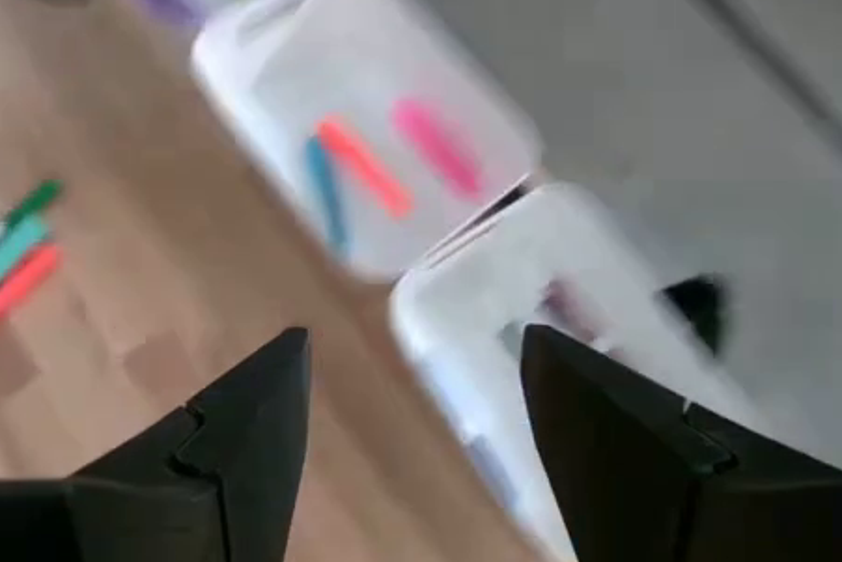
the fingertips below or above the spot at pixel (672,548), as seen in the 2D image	Above
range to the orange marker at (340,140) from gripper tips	13.4 inches
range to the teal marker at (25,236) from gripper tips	14.4 inches
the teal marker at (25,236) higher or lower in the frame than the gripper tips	Higher
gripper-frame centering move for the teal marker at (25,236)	9.1 inches left, 2.9 inches down
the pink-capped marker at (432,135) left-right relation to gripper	Right
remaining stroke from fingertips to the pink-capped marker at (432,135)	13.7 inches
